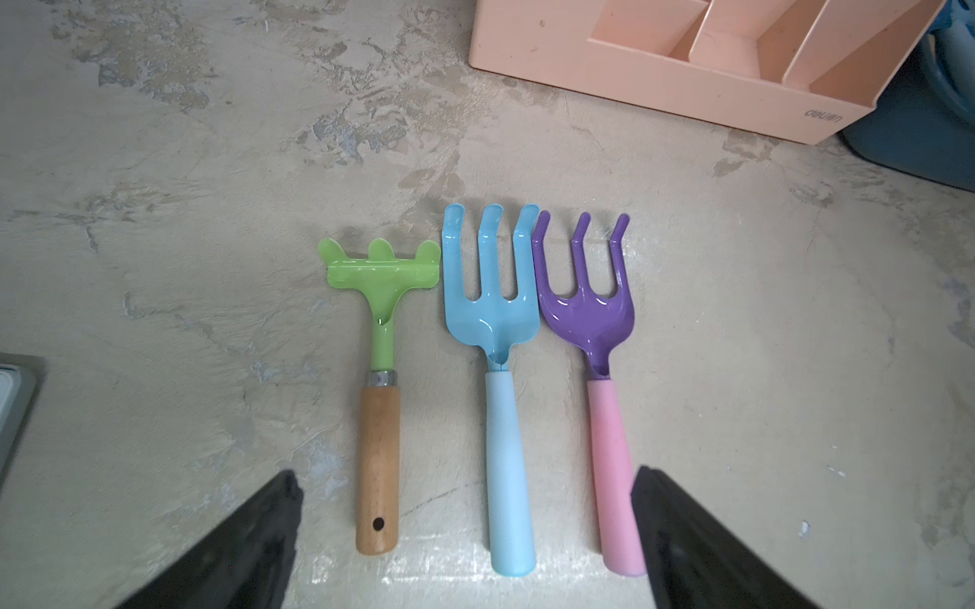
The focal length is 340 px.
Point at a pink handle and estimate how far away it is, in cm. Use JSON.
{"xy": [614, 476], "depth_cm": 20.3}
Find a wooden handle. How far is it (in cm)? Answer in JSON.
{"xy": [377, 523], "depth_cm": 17.5}
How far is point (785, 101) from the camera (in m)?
0.269
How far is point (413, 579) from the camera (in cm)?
19.1
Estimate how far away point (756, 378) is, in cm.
25.0
